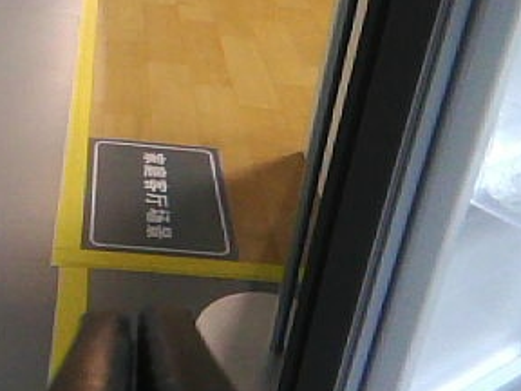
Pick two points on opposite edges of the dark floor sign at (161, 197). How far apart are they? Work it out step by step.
True span ≈ 29.7 cm
Endpoints: (89, 192), (226, 203)
Span in the image = √((226 − 89)² + (203 − 192)²) = 137 px
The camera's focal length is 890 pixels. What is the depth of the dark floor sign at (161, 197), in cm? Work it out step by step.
Depth = focal length × true span ÷ span in the image = 890 × 29.7 ÷ 137 = 192.9 cm
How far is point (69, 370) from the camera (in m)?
0.097
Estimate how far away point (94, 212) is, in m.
1.846
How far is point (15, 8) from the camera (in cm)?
287.6
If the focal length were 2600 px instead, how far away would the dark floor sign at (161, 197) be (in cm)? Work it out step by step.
Depth = focal length × true span ÷ span in the image = 2600 × 29.7 ÷ 137 = 563.6 cm
